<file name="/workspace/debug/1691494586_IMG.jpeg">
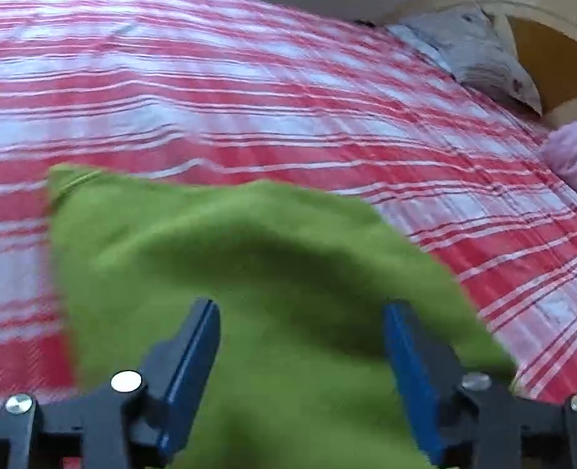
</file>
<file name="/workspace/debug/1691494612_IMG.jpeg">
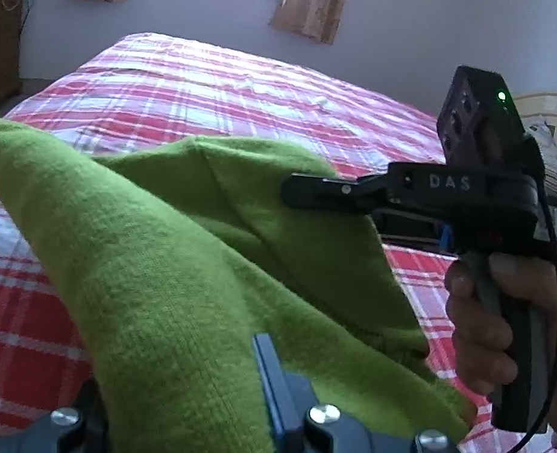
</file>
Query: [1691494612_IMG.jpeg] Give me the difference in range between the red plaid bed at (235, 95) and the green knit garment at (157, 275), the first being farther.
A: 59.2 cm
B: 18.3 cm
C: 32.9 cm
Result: A
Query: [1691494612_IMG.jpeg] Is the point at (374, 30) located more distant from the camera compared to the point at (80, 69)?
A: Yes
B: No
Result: A
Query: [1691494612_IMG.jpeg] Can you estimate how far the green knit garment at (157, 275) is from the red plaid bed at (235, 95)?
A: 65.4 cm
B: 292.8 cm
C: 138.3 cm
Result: A
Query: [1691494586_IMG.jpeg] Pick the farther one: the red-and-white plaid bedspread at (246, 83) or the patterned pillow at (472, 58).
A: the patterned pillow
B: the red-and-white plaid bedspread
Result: A
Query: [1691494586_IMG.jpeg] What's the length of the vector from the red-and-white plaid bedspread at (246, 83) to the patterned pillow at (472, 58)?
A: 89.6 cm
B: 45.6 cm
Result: A
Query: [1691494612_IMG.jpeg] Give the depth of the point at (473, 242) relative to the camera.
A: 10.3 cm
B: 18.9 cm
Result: B
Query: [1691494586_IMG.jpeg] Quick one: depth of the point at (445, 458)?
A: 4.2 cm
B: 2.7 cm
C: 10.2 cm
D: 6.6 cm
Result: D
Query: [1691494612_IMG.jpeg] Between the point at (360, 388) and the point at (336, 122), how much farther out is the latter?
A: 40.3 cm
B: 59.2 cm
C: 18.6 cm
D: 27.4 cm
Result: B
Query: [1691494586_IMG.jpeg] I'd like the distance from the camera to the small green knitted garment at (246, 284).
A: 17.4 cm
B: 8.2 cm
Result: A
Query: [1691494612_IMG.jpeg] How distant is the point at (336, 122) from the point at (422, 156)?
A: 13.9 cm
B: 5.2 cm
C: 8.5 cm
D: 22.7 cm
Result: D
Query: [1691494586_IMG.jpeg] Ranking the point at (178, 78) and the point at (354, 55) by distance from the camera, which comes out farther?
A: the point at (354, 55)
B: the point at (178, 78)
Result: A
